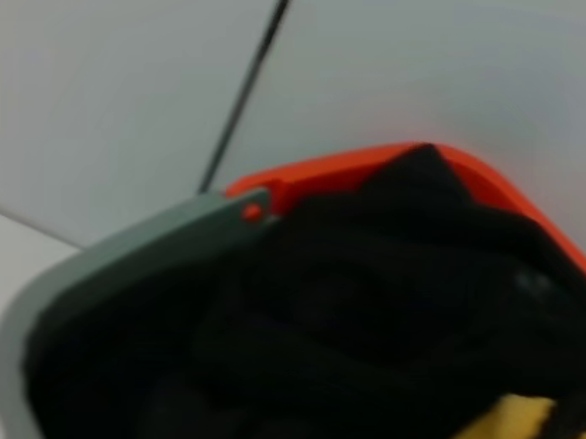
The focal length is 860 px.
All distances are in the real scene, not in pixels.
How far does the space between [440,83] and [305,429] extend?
182 mm

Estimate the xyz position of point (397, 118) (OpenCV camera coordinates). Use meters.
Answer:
(0.051, -0.049, 0.414)

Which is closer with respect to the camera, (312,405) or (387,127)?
(312,405)

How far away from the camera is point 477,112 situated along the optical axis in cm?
40.0

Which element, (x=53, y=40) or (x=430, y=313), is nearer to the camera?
(x=430, y=313)

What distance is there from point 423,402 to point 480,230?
0.08 metres

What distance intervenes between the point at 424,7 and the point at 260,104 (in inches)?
3.92

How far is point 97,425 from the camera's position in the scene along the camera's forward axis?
29.2 centimetres

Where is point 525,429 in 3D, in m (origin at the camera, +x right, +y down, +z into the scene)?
(0.073, 0.066, 0.271)

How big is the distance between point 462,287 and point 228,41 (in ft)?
0.56

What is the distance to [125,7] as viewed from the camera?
0.41 m

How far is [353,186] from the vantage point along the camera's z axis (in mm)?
393

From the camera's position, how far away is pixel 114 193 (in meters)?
0.50

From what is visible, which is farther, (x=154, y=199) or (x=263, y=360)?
(x=154, y=199)

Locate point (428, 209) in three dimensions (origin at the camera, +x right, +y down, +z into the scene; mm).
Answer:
(56, -4, 350)

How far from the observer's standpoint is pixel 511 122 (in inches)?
15.76

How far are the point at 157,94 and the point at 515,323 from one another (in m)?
0.23

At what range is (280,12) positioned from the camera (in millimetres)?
385

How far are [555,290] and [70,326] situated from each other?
0.18 meters

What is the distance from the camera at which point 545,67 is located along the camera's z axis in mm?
375

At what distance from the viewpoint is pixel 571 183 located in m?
0.42
